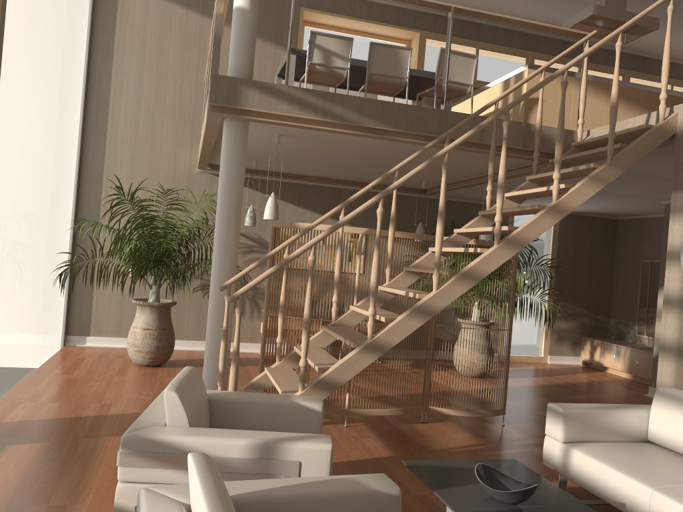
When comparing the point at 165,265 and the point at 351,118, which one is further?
the point at 165,265

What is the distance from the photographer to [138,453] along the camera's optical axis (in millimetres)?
2456

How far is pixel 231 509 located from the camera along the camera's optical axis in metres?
1.49

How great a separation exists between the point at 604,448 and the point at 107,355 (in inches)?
220

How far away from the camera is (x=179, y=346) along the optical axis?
7818 mm

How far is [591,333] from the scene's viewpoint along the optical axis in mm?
9486

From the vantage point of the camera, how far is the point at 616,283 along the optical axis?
948 cm

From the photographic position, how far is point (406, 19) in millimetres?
8577

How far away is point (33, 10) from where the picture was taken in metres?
4.88

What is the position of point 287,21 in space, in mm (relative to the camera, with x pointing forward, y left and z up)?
(8131, 738, 3232)

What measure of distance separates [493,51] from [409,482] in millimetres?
7127

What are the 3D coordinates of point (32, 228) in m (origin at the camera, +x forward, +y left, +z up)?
(5.44, 2.84, 0.25)

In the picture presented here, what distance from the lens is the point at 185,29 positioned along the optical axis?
7.78 meters

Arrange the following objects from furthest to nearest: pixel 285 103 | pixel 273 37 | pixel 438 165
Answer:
pixel 273 37, pixel 438 165, pixel 285 103

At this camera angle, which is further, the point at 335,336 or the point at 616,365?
the point at 616,365

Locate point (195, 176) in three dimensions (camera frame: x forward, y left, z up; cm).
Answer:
(785, 194, 106)

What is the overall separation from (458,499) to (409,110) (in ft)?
10.5

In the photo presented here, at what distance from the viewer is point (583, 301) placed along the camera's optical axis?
371 inches

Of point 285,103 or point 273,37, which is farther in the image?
point 273,37

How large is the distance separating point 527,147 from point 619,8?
9.87 feet

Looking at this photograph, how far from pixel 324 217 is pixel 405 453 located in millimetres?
1861

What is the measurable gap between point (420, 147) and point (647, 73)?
624cm

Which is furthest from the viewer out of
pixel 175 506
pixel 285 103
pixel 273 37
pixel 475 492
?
pixel 273 37
